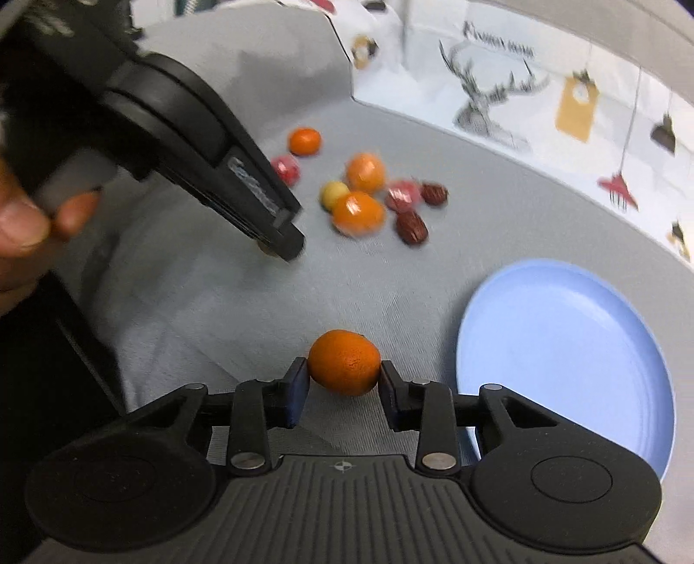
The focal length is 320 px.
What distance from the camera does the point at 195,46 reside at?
0.22 m

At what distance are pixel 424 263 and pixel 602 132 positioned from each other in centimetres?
42.5

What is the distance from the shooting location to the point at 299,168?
297 millimetres

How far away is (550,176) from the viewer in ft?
1.17

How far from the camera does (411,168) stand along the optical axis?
0.34m

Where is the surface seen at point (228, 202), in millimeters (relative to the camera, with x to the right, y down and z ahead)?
(-39, -30, 104)

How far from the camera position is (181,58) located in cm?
21.0

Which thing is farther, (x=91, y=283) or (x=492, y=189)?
(x=492, y=189)

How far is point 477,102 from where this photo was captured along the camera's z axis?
1.401 ft

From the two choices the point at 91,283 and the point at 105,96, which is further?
the point at 91,283

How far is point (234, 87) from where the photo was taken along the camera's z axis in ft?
0.86

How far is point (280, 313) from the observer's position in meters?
0.21

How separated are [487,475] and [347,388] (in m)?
0.09

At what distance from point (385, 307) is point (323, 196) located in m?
0.12

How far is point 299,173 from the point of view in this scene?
0.985 ft

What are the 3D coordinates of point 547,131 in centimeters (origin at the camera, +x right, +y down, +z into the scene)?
(31.6, -24.6, 38.5)

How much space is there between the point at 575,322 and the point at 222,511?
265 mm

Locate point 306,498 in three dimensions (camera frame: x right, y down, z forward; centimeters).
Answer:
(-0.6, 3.6, 4.8)

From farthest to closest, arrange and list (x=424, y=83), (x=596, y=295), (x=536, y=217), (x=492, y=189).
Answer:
(x=424, y=83) > (x=492, y=189) > (x=536, y=217) > (x=596, y=295)

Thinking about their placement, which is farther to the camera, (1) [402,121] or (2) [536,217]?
(1) [402,121]

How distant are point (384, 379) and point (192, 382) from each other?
0.12 metres

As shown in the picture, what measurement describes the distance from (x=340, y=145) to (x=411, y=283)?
0.21 meters

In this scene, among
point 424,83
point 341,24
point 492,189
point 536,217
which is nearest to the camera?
point 536,217
